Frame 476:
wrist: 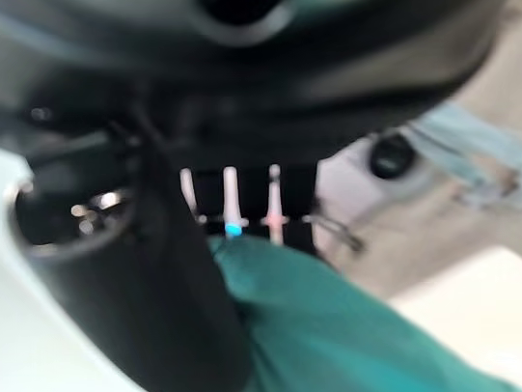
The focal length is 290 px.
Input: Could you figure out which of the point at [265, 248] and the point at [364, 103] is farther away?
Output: The point at [265, 248]
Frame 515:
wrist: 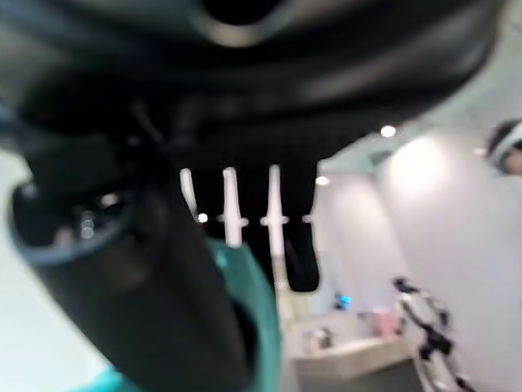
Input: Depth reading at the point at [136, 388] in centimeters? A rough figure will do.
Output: 7 cm
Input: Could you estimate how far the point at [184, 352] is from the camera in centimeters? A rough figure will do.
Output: 6 cm
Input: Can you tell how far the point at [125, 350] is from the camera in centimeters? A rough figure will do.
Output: 6 cm
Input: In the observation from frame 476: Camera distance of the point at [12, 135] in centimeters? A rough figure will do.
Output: 6 cm
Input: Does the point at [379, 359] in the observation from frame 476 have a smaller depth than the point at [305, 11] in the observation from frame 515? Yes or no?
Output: No
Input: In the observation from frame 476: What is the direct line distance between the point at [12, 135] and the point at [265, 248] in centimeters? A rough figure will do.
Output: 8 cm
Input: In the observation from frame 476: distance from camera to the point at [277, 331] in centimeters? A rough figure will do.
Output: 8 cm
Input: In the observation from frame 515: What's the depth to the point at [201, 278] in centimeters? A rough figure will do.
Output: 6 cm
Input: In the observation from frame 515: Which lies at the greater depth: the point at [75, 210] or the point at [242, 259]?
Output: The point at [242, 259]
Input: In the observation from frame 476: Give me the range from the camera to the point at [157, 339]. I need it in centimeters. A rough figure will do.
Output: 6 cm
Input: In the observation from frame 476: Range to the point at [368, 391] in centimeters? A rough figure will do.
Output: 8 cm
